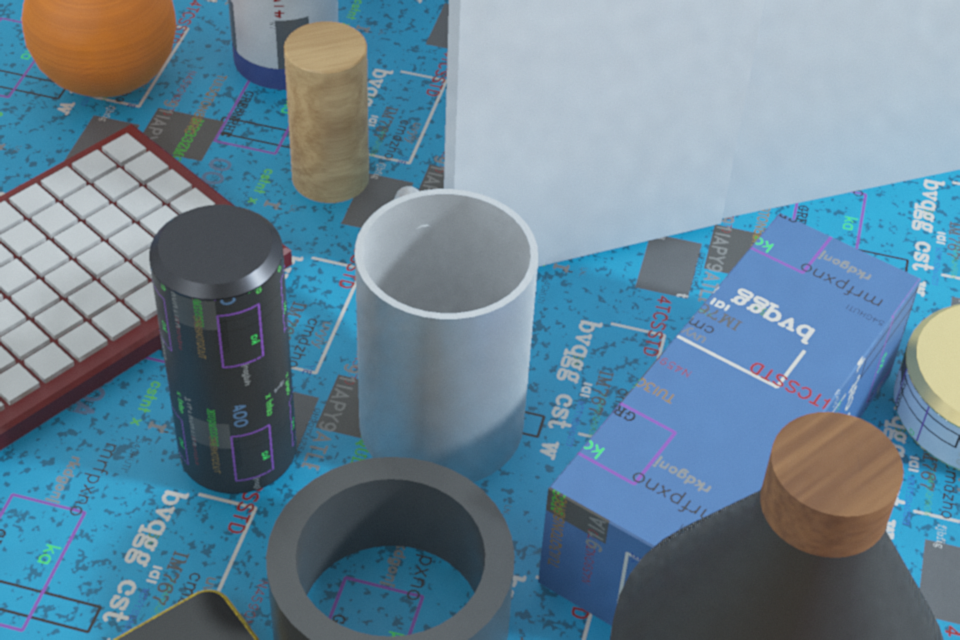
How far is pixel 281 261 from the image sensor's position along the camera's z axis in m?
0.679

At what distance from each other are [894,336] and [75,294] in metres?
0.385

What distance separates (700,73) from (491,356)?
0.614ft

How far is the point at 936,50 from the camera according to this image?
0.849 m

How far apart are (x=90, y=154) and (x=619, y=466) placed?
352 mm

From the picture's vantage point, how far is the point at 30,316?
0.807 meters

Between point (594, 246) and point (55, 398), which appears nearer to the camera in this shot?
point (55, 398)

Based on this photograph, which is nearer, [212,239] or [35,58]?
[212,239]

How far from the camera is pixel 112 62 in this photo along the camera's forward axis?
0.894 m

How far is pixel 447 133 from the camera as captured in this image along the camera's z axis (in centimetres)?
78.6

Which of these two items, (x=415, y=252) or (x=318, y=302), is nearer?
(x=415, y=252)

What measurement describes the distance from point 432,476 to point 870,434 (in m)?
0.337

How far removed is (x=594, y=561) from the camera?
696 mm

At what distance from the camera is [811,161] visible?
0.880m

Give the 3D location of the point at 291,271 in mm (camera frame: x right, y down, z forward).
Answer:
(-94, -24, 854)

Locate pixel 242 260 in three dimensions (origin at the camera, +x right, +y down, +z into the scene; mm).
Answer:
(-94, -23, 670)

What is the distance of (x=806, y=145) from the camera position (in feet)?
2.855
